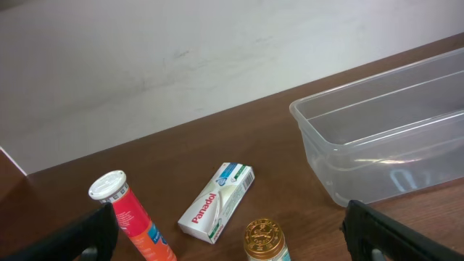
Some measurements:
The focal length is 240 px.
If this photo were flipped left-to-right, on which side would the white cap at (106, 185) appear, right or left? right
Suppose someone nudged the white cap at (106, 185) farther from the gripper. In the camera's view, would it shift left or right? left
